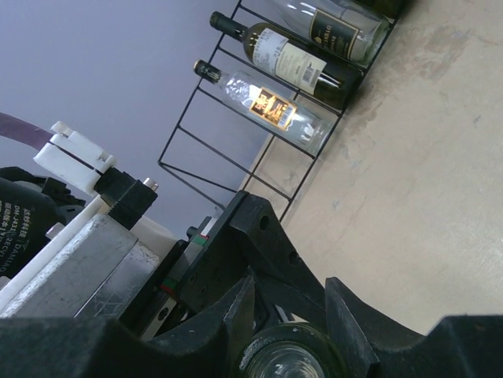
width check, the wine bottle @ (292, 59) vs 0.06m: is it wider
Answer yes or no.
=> Yes
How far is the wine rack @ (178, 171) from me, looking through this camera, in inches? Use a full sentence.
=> Relative to the camera, the wine rack @ (178, 171) sits at a depth of 32.4in.
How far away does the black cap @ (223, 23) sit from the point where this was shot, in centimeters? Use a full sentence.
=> The camera is separated from the black cap @ (223, 23) by 61.3cm.
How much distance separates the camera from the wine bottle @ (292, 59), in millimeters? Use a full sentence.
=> The z-distance from the camera to the wine bottle @ (292, 59) is 563mm.
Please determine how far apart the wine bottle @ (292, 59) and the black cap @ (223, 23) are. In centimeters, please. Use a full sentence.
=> From the wine bottle @ (292, 59) to the black cap @ (223, 23) it is 16.0cm.
